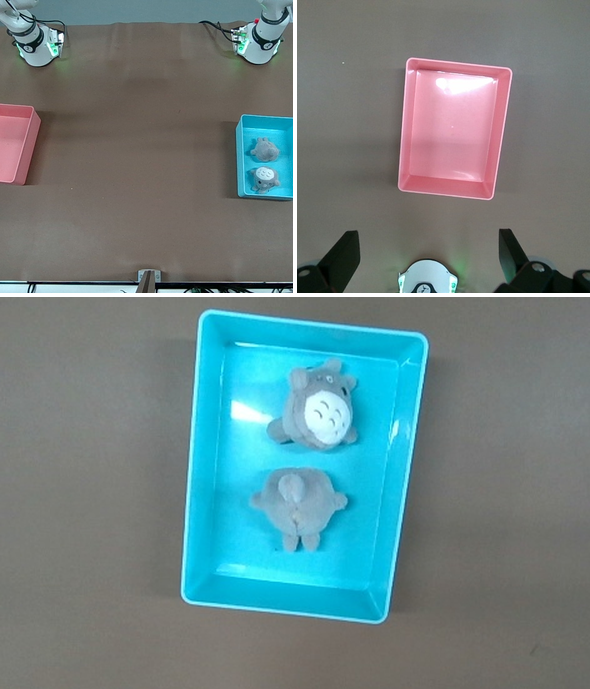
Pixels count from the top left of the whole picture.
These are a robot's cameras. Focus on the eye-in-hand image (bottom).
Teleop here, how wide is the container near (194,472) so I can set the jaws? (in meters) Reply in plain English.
Measured across, the container near (194,472) comes to 0.247 m.
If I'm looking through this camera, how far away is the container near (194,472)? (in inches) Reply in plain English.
From the viewpoint of this photo, the container near (194,472) is 21.5 in away.
